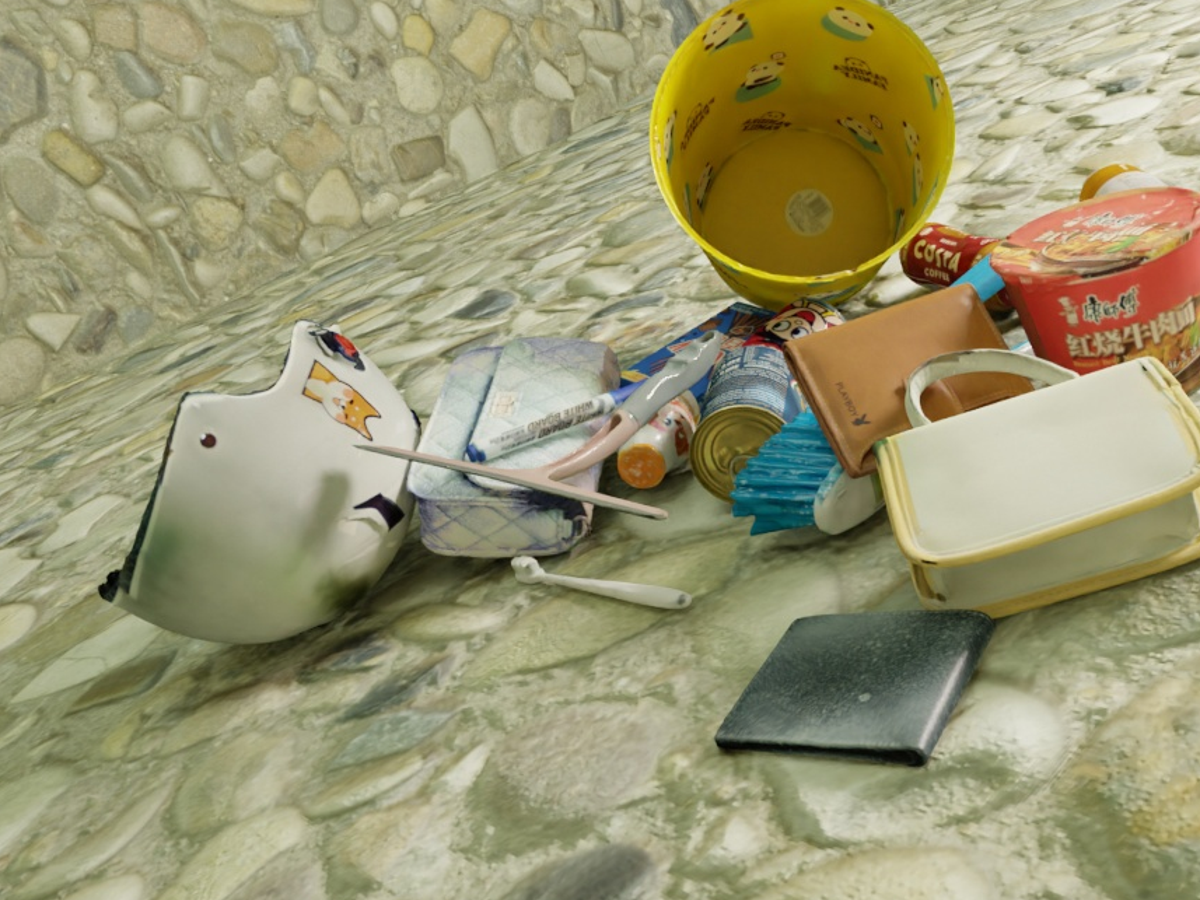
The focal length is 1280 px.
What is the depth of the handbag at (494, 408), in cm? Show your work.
Opposite edges: (514, 341), (514, 556)
Actual span: about 16.2 cm
Span in the image = 556 - 341 = 215 px
Depth = focal length * actual span / span in the image = 1280 * 16.2 / 215 = 96.4 cm
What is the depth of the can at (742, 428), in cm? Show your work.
Opposite edges: (783, 352), (691, 470)
Actual span: about 10.6 cm
Span in the image = sqrt((783 - 691)^2 + (470 - 352)^2) = 150 px
Depth = focal length * actual span / span in the image = 1280 * 10.6 / 150 = 90.5 cm
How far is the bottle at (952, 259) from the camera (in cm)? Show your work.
Opposite edges: (899, 256), (1009, 301)
Actual span: about 9.8 cm
Span in the image = sqrt((1009 - 899)^2 + (301 - 256)^2) = 119 px
Depth = focal length * actual span / span in the image = 1280 * 9.8 / 119 = 105.4 cm
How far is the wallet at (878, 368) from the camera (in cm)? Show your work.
Opposite edges: (815, 418), (994, 322)
Actual span: about 12.4 cm
Span in the image = sqrt((994 - 815)^2 + (418 - 322)^2) = 203 px
Depth = focal length * actual span / span in the image = 1280 * 12.4 / 203 = 78.2 cm
